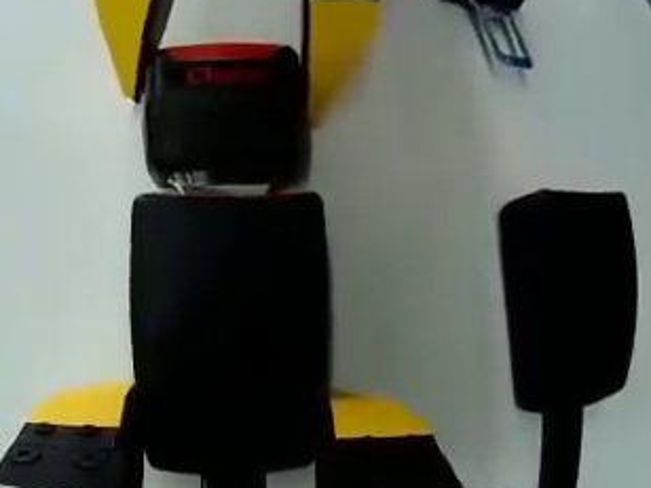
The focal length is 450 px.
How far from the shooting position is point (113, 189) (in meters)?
0.135

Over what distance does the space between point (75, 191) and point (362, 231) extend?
9.8 centimetres

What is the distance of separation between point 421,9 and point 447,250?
11.0cm

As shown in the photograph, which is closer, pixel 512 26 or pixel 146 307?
pixel 146 307

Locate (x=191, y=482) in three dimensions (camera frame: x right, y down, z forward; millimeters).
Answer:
(-36, 75, 120)

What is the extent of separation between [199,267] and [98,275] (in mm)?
47

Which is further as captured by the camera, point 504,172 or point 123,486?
point 504,172

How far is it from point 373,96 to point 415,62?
28 millimetres

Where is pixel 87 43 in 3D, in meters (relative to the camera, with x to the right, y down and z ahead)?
(-0.092, -0.079, 0.145)

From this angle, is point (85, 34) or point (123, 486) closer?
point (123, 486)

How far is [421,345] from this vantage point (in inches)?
5.71

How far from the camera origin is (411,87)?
0.168 meters

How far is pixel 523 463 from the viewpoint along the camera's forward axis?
143mm

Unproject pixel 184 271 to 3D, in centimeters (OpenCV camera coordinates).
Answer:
(-3.3, 0.7, 10.3)

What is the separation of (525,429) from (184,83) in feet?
0.551

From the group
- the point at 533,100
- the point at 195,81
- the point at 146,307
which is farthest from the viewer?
the point at 533,100

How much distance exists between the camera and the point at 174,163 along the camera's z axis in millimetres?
120

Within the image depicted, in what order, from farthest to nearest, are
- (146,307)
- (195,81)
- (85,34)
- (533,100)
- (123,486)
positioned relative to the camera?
(533,100)
(85,34)
(195,81)
(146,307)
(123,486)

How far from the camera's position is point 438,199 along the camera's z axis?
6.25 inches

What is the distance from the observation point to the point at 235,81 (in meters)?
0.123

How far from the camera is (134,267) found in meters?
0.103

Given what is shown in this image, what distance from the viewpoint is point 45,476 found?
0.198ft

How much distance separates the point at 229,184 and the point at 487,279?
0.318 feet
